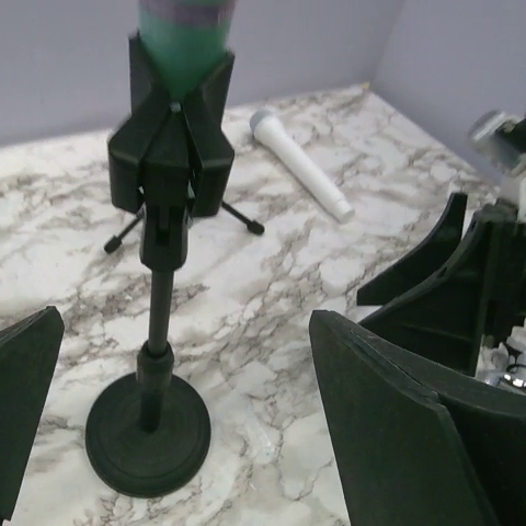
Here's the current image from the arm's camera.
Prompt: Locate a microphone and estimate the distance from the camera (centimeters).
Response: (184, 26), 14.4 centimeters

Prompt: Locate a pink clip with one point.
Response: There isn't a pink clip in this view.

